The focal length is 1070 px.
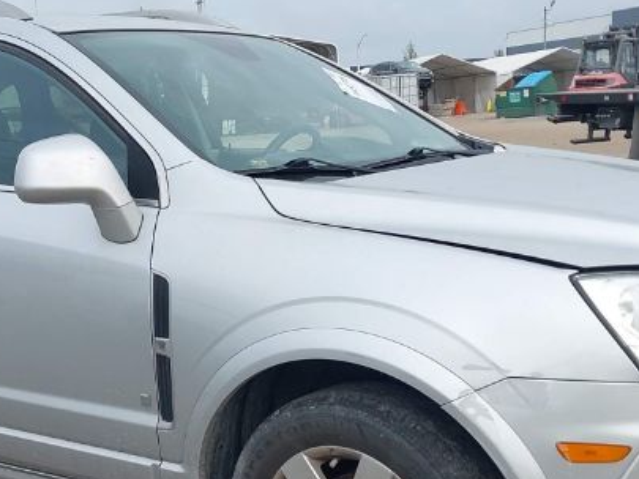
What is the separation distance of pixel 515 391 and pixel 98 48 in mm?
1770

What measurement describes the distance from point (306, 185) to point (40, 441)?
1.17 metres

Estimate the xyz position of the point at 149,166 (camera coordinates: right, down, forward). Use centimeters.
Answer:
(-49, -21, 304)

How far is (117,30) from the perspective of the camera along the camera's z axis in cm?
357

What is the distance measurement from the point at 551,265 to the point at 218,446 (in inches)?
41.5

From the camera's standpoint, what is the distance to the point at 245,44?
13.1 ft

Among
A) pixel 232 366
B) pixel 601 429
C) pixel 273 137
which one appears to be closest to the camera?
pixel 601 429

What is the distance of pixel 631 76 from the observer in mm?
24687

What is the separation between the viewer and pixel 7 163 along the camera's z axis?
3.35 meters

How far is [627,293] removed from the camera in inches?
96.2

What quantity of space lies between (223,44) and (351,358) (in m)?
1.66

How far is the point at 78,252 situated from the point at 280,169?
2.06 ft

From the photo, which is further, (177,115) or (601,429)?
(177,115)

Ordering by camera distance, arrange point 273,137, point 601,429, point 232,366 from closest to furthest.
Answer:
point 601,429, point 232,366, point 273,137

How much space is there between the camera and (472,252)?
258 centimetres

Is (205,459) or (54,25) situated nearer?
(205,459)

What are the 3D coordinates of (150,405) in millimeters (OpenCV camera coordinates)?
(-476, 469, 2973)

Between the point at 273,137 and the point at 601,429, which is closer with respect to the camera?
the point at 601,429

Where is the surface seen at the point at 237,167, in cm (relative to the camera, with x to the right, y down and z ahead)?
(-24, -20, 307)

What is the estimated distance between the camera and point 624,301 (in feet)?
7.98

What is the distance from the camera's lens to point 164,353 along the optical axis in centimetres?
291

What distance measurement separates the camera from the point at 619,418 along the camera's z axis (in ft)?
7.70

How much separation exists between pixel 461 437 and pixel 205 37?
75.8 inches
